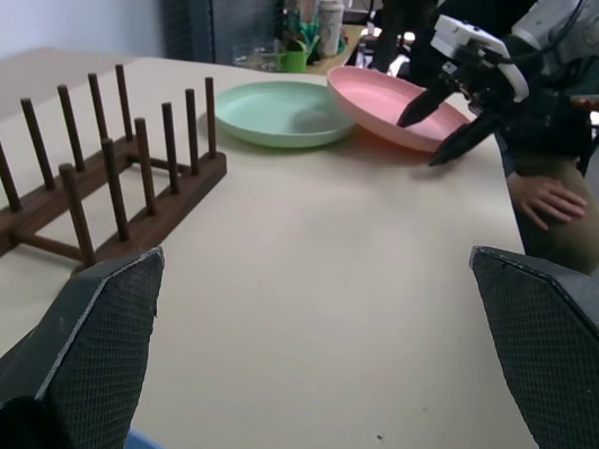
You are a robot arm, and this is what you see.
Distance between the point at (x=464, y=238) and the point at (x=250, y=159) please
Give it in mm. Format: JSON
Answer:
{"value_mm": 228}
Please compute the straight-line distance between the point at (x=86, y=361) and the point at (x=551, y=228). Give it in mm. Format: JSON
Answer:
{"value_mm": 980}
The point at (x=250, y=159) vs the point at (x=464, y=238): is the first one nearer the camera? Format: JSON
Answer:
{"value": false}
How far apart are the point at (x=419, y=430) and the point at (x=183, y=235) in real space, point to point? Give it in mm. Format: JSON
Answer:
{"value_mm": 223}
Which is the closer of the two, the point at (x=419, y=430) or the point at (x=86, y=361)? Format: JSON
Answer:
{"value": "point at (x=86, y=361)"}
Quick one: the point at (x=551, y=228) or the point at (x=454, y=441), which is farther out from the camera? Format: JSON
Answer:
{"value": "point at (x=551, y=228)"}
